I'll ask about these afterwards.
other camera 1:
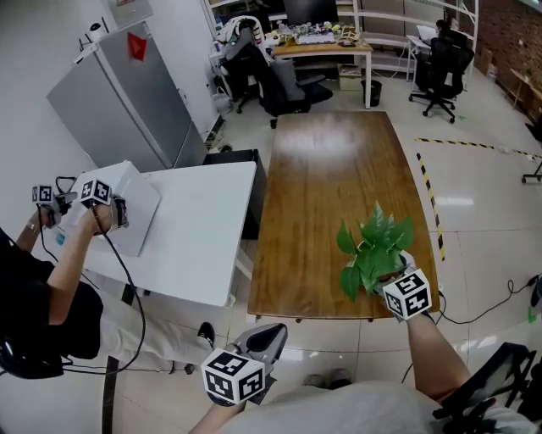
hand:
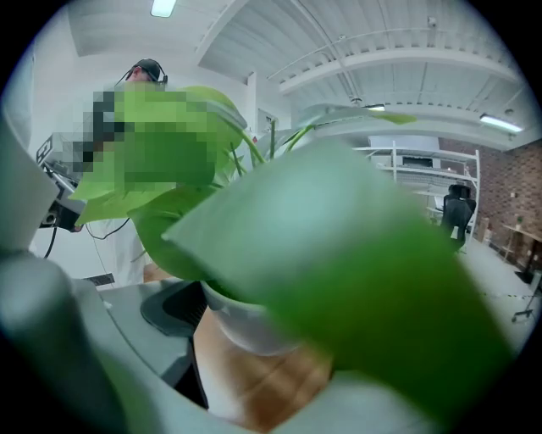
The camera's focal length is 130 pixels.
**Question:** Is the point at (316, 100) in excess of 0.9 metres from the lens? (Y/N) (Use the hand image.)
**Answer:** Y

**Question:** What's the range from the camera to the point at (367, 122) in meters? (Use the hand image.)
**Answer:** 2.3

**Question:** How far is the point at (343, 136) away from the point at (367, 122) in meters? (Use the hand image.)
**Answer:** 0.8

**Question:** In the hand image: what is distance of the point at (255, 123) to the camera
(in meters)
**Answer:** 1.7

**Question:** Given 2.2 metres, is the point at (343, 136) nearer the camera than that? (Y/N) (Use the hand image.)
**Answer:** N

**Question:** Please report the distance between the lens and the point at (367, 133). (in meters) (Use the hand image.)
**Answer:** 2.6

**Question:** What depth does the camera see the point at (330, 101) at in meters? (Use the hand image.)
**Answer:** 2.1

